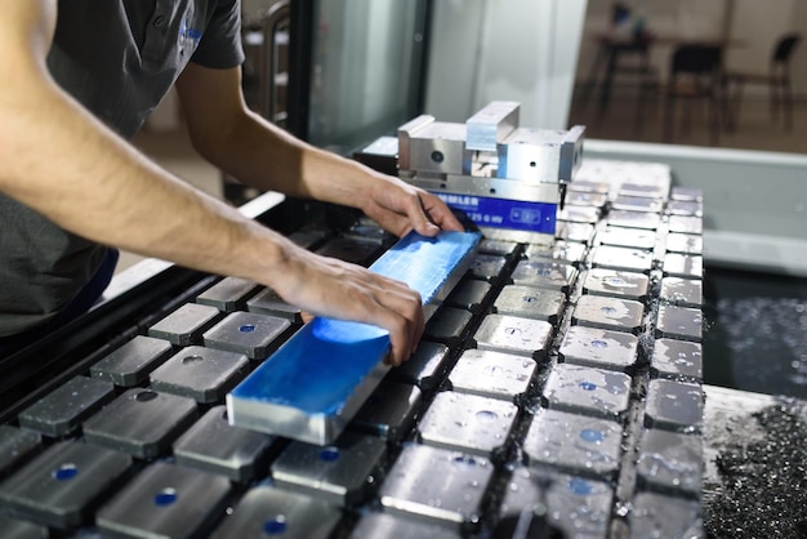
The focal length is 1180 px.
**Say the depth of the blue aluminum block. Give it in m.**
1.22 m

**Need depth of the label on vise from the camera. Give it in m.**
1.62 m

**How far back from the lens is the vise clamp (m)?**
1.66 m

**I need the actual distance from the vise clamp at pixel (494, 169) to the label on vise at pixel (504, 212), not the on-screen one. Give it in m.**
0.07 m

